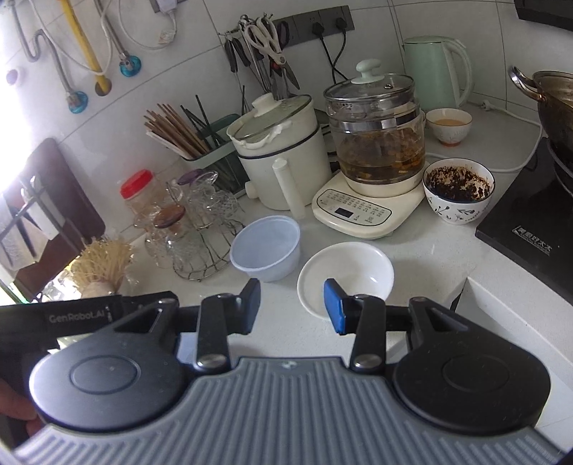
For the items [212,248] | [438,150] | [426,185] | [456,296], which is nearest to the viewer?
[456,296]

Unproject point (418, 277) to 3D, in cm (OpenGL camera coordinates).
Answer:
(17.6, -8.0, -32.8)

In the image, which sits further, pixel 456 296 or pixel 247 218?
pixel 247 218

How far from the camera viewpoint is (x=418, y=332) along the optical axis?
0.067 meters

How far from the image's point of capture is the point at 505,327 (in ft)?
0.811

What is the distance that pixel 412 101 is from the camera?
334 mm

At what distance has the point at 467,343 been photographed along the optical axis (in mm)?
55

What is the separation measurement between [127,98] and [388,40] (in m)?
0.845

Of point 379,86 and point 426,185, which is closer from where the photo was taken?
point 379,86

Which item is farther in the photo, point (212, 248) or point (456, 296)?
point (212, 248)

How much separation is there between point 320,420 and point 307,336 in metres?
0.305

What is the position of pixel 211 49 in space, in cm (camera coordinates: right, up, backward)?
(-19.6, 42.5, -54.0)

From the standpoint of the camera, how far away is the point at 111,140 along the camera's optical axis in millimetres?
525

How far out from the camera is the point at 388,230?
0.373 m

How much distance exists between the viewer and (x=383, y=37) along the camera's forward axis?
0.718 m

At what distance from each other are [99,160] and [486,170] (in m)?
0.824

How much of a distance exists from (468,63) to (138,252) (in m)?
0.961

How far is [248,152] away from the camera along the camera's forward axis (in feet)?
1.511

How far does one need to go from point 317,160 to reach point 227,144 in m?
0.212

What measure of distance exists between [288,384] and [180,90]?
674 millimetres

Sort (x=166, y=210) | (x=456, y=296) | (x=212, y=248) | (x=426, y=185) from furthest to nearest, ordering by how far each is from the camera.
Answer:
(x=212, y=248) > (x=166, y=210) > (x=426, y=185) > (x=456, y=296)

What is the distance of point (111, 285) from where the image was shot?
1.322 ft

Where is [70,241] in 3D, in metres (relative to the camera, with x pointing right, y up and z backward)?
(-0.488, -0.050, -0.435)
